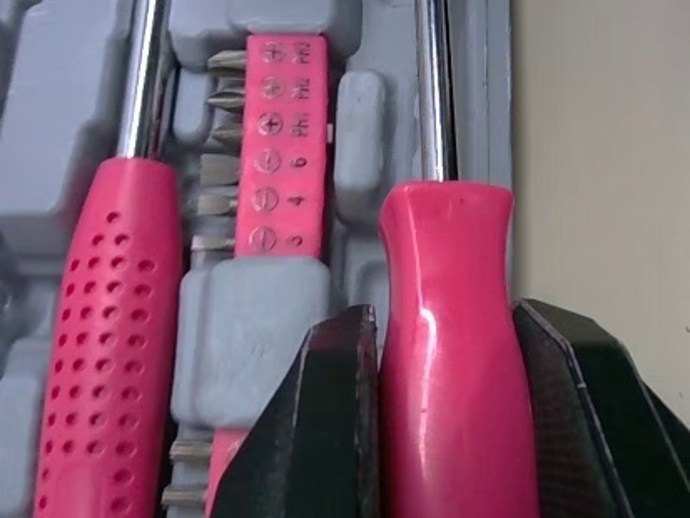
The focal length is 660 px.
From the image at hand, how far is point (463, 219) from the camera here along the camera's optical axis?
9.5 centimetres

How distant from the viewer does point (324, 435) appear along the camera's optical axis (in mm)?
64

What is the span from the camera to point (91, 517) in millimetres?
106

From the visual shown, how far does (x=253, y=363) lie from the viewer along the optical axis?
0.111 metres

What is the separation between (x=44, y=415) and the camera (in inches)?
4.48

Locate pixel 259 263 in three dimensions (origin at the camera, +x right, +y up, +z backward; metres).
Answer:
(-0.015, -0.001, -0.117)

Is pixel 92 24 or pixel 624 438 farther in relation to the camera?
pixel 92 24

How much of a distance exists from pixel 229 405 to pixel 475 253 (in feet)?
0.160

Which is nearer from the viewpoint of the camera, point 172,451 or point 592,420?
point 592,420

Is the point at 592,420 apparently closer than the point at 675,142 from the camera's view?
Yes

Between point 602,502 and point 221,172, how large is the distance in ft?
0.315

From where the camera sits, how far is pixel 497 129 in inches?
4.76

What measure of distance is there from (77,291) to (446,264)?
0.216 feet

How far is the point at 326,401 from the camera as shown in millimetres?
69

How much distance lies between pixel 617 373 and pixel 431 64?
7.2cm

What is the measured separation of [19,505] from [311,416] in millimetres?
77

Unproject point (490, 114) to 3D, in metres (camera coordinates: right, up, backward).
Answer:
(0.027, 0.027, -0.123)

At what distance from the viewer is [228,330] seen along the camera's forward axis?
115 mm

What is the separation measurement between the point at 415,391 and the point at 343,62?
79 millimetres

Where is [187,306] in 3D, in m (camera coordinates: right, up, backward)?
(-0.028, -0.009, -0.118)

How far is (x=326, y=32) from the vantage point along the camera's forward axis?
132 mm

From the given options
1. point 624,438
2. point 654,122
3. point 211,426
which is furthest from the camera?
point 654,122

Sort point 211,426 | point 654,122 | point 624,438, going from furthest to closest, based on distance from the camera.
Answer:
point 654,122
point 211,426
point 624,438
